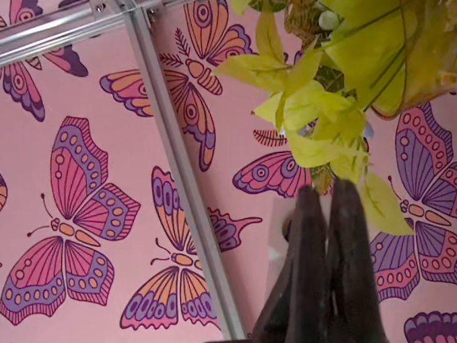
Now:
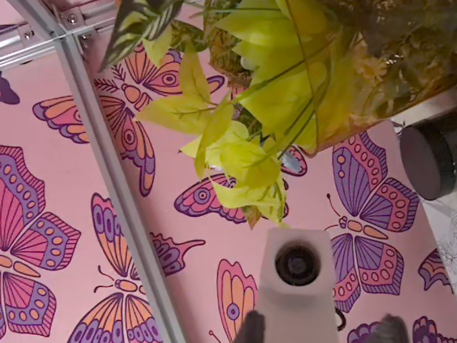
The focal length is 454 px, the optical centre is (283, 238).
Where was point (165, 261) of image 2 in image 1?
[222, 236]
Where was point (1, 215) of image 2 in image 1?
[66, 184]
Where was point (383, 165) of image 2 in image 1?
[448, 148]
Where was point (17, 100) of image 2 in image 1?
[85, 72]
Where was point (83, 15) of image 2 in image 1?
out of view
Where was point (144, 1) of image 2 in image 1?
out of view
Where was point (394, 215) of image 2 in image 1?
out of view
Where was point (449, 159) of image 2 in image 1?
out of view
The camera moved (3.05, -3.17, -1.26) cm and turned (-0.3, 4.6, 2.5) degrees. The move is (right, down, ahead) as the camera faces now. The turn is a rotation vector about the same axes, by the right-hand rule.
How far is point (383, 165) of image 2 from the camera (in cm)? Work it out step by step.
Match in image 1: (448, 148)
Lens distortion: small, but non-square pixels can throw off triangulation
Depth: about 70.8 cm
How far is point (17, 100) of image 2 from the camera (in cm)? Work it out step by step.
Match in image 1: (85, 72)
Lens distortion: small, but non-square pixels can throw off triangulation
Depth: about 67.0 cm
